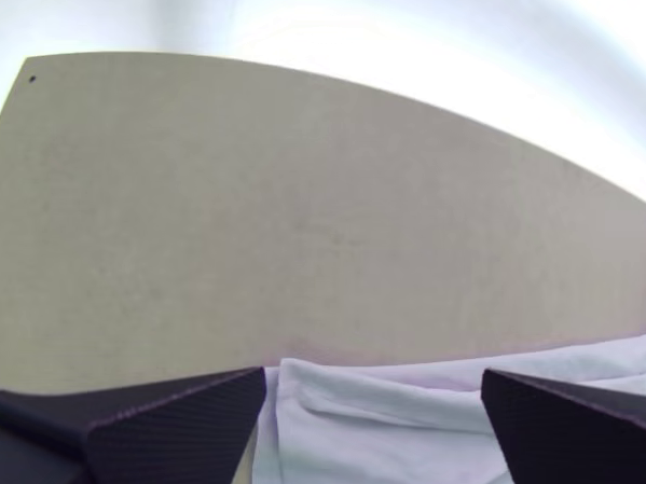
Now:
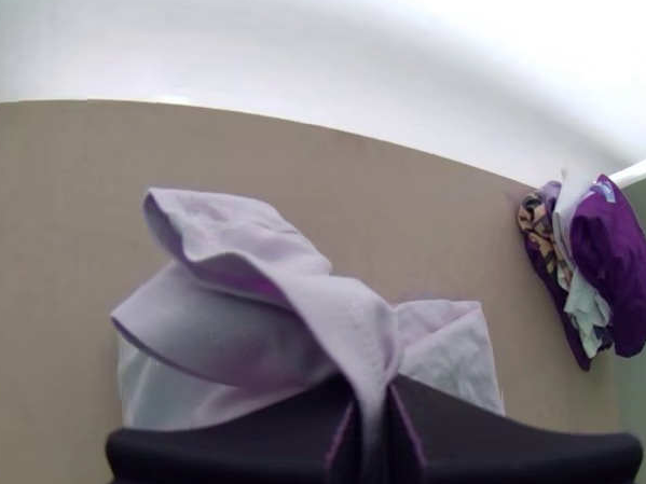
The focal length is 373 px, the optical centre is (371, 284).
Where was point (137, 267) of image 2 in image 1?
[407, 288]
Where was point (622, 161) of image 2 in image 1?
out of view
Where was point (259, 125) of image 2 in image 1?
[505, 142]
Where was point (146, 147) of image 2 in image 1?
[406, 148]
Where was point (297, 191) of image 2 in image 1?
[538, 219]
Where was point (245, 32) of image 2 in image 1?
[494, 38]
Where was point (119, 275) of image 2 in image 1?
[388, 295]
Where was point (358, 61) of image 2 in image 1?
[582, 89]
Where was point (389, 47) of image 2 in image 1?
[613, 84]
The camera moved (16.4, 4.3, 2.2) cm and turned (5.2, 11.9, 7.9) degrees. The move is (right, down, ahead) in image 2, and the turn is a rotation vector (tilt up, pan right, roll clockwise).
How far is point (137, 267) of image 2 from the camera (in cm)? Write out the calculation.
In image 1: (407, 288)
Lens distortion: too large to triangulate
Estimated depth ≈ 26.3 cm
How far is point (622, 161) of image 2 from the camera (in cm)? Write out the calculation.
In image 1: out of view, so can't triangulate
Estimated depth ≈ 80.2 cm
